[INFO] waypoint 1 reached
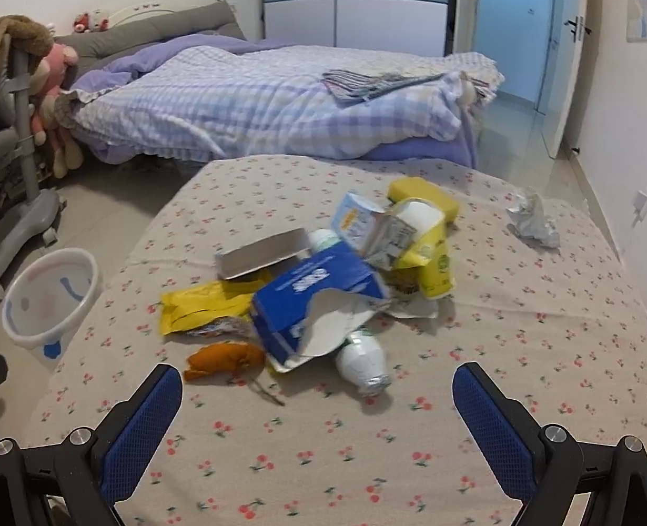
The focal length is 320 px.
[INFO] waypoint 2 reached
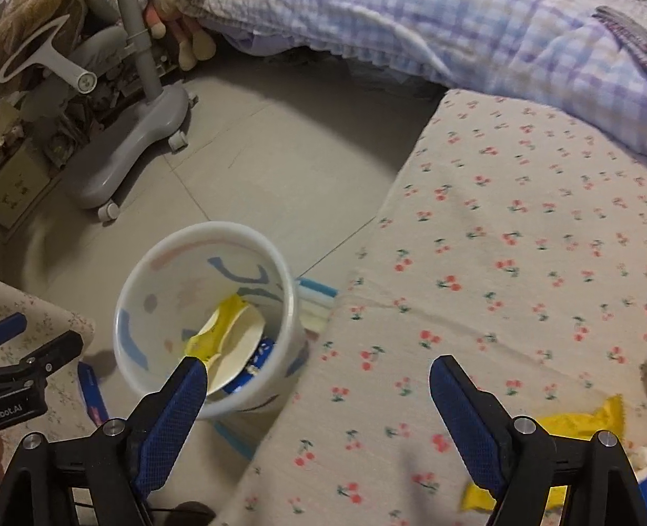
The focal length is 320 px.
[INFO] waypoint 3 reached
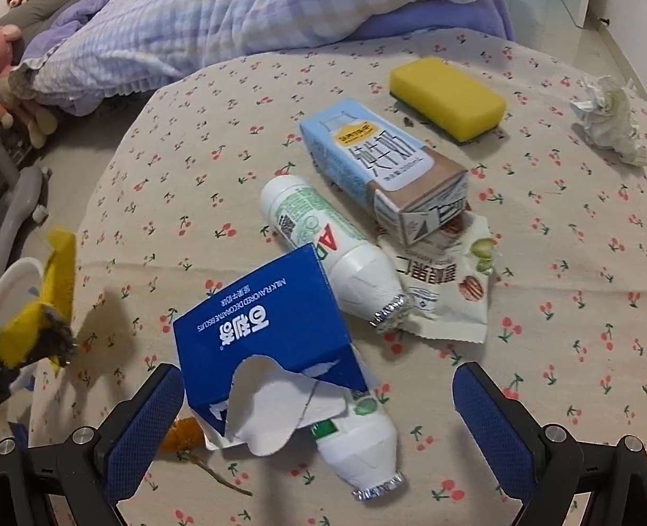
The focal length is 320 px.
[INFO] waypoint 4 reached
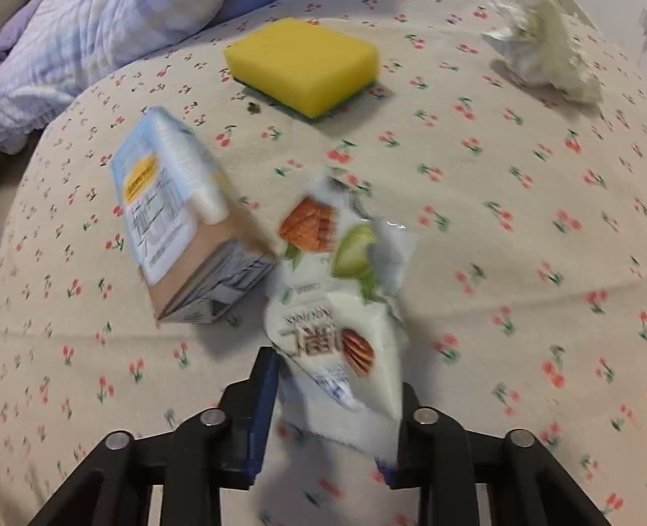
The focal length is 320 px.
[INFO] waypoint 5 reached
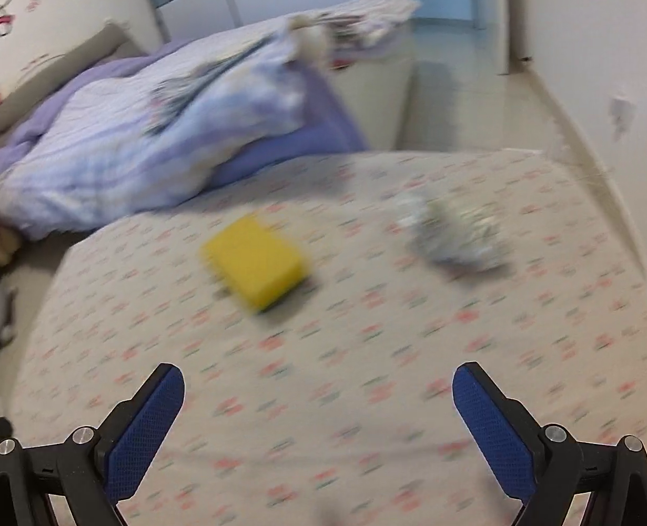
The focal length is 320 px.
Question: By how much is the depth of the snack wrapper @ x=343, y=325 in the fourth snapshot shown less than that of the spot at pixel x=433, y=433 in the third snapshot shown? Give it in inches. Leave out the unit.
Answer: 1.9

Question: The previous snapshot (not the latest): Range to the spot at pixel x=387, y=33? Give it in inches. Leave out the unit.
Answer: 8.2

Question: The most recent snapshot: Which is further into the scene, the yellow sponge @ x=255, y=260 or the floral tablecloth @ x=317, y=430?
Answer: yellow sponge

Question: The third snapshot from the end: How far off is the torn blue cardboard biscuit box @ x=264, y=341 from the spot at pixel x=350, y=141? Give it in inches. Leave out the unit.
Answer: 5.2

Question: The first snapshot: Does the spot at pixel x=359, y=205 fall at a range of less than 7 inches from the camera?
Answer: no

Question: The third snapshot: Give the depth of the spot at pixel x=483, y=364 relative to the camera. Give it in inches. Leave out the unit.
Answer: 6.2

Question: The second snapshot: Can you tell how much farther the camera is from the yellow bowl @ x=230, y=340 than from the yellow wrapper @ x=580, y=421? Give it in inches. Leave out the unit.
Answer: 10.1

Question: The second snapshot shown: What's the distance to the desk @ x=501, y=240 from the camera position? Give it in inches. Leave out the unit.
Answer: 8.9

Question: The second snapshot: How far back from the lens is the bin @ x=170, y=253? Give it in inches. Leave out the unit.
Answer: 12.3

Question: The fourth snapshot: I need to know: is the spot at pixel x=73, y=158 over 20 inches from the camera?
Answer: no

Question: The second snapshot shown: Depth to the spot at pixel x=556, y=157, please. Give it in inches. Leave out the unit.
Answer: 10.1

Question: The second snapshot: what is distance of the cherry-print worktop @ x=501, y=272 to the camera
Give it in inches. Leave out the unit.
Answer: 8.4

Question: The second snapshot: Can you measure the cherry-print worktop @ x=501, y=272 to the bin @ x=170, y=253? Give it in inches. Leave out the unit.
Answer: 12.0

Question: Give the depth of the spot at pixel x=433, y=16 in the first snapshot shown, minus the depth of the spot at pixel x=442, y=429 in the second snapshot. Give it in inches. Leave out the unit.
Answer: 59.6

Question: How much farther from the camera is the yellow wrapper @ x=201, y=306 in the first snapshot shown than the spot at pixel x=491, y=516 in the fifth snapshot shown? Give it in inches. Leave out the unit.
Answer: 6.1

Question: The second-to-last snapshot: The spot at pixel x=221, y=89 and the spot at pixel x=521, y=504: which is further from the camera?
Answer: spot at pixel x=221, y=89

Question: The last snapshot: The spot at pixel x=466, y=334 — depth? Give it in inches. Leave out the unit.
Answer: 8.6

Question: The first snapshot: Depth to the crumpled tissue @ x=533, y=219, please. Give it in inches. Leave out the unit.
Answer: 14.9

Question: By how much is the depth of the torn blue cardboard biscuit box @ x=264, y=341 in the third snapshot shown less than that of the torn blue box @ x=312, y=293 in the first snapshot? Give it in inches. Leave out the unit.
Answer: 5.0

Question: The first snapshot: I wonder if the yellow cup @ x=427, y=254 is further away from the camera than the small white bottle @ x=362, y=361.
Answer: yes

